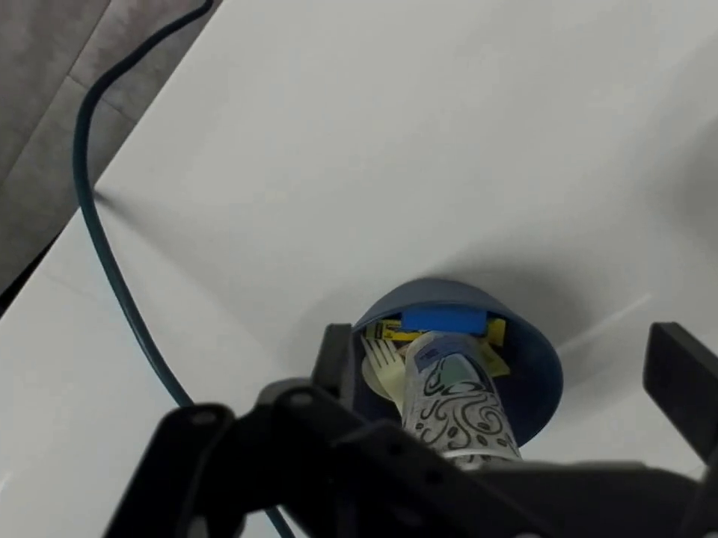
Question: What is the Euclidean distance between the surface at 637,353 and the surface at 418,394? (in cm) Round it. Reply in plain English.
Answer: Close to 20 cm.

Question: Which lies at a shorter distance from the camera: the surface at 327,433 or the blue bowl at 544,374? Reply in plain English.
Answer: I'd say the surface at 327,433.

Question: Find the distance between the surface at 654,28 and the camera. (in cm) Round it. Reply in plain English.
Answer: The surface at 654,28 sits about 30 cm away.

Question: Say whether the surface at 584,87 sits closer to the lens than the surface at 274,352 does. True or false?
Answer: True.

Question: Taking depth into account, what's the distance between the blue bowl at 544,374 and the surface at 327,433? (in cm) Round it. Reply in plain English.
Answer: About 33 cm.

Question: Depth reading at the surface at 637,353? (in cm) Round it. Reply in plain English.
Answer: 44 cm or so.

